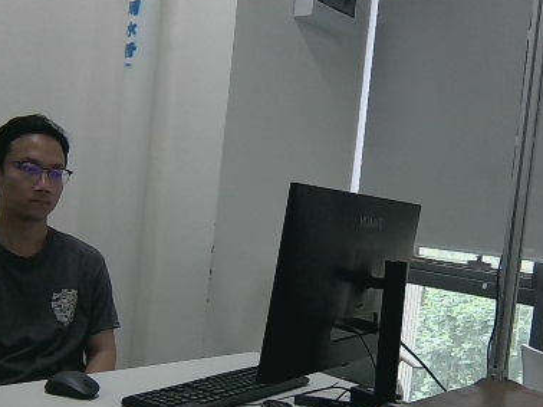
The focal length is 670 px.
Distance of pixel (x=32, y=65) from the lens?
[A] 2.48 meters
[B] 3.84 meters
A
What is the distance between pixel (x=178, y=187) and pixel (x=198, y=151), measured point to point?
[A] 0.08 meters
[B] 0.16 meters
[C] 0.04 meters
B
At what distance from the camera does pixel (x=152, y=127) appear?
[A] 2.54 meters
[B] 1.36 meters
A
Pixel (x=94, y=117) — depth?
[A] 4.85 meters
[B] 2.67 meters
B
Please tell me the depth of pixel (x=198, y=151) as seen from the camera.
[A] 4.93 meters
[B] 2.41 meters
B
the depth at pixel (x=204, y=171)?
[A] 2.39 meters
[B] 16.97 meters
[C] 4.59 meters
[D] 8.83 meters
A
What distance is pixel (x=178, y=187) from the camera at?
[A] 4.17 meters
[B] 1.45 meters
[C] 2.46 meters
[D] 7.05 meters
C
